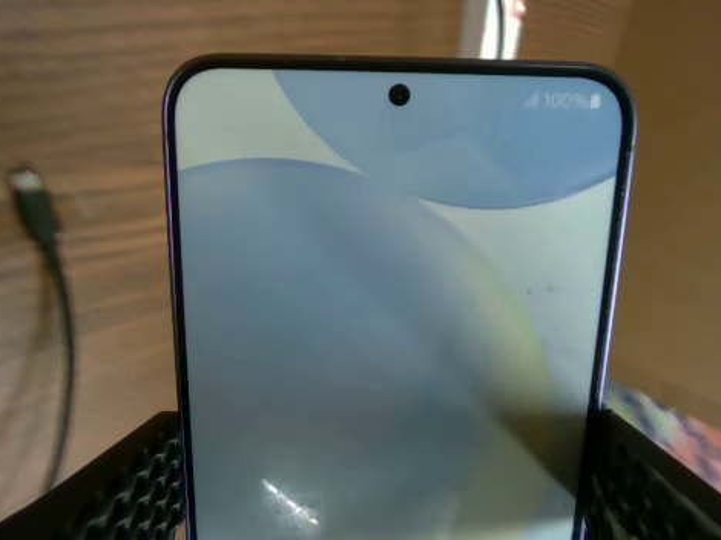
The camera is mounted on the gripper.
Question: How should I move — left/right, up/down — so the gripper aims at the phone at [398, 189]? (in cm) Answer in a sentence.
Answer: You'd go 0.5 cm right and 4.8 cm up.

Question: Given the gripper's current pointing direction, how far ahead of the fingertips is the phone? (in cm) Tell me briefly.
Answer: Around 0.6 cm to go.

